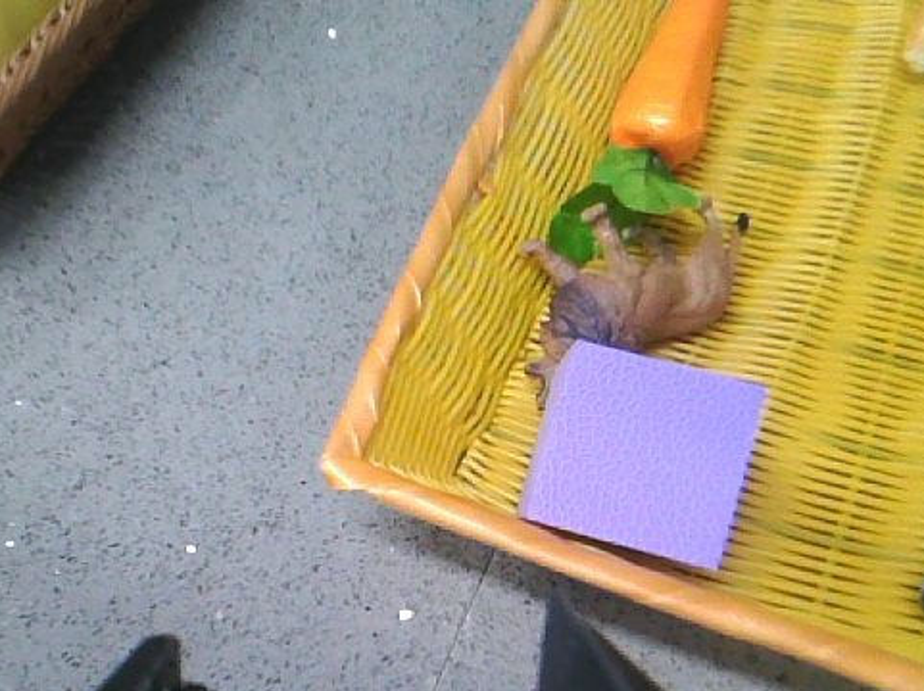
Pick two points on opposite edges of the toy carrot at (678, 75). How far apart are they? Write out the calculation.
True size ~ 3.3 cm
Opposite edges: (639, 63), (712, 87)
Size in pixels = sqrt((712 - 639)**2 + (87 - 63)**2) = 77 px
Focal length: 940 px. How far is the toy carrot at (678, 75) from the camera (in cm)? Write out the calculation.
Depth = focal length * true size / size in pixels = 940 * 3.3 / 77 = 40.3 cm
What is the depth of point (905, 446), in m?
0.363
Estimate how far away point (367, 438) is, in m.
0.318
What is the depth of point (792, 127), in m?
0.441
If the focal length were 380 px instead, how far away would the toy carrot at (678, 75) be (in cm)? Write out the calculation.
Depth = focal length * true size / size in pixels = 380 * 3.3 / 77 = 16.3 cm
